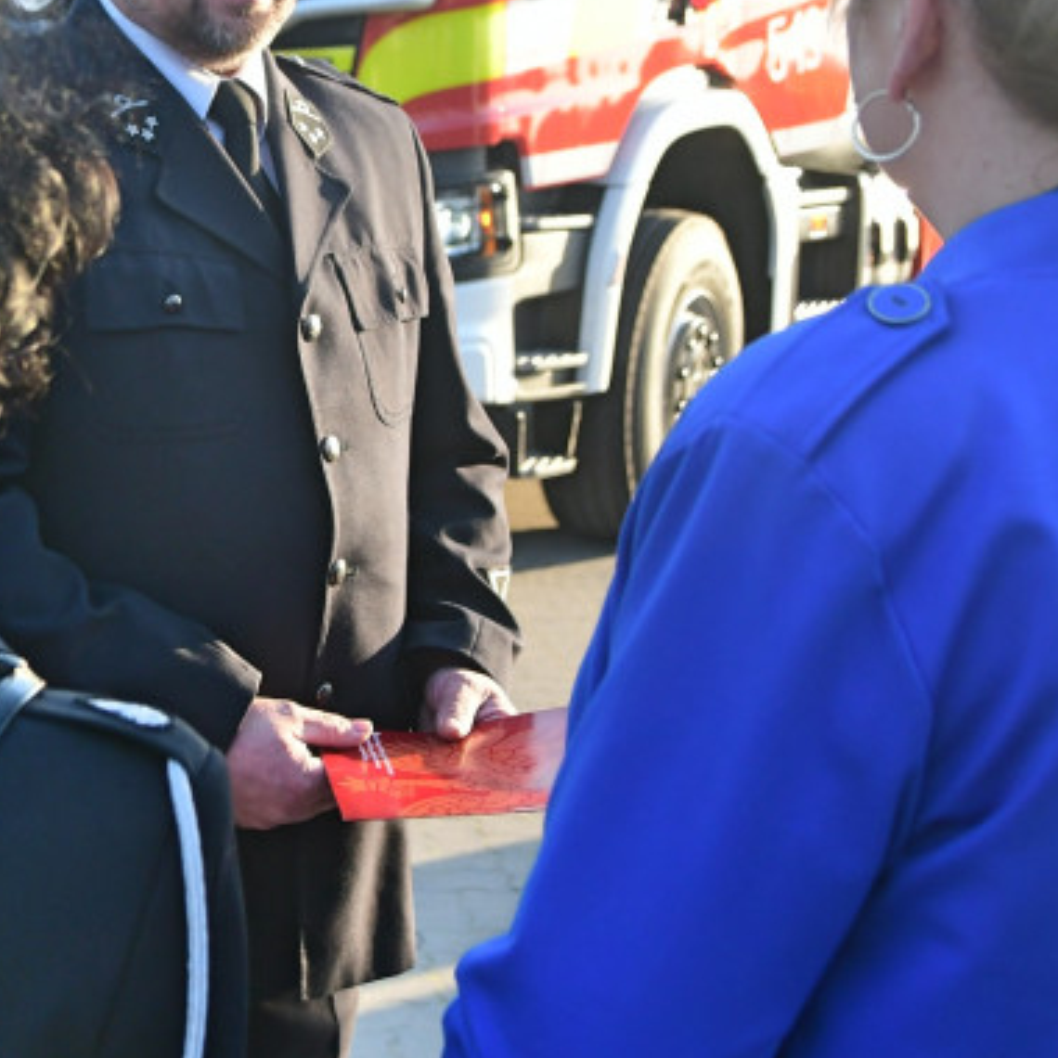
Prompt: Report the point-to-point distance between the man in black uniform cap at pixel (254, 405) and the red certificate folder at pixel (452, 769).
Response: Approximately 1.5 ft

